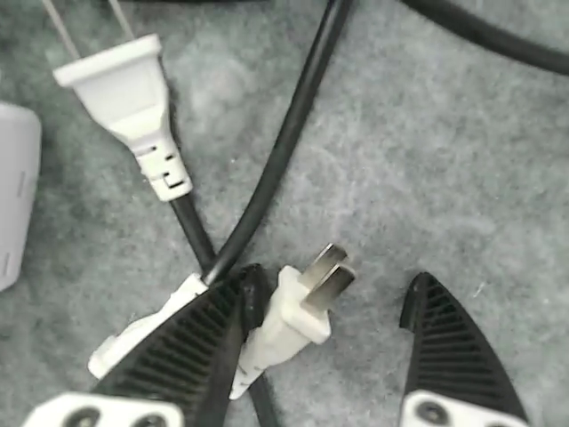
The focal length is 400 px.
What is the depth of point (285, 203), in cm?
11.2
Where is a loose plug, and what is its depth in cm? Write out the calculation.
Pixel: (299, 319)
Edge pixels: (265, 313), (324, 342)
Apparent size = sqrt((324 - 265)^2 + (342 - 313)^2) = 66 px
True size ≈ 1.8 cm
Distance from the camera = focal length * true size / apparent size = 400 * 1.8 / 66 = 10.9 cm
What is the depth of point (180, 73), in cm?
10.3
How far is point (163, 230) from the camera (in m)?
0.11
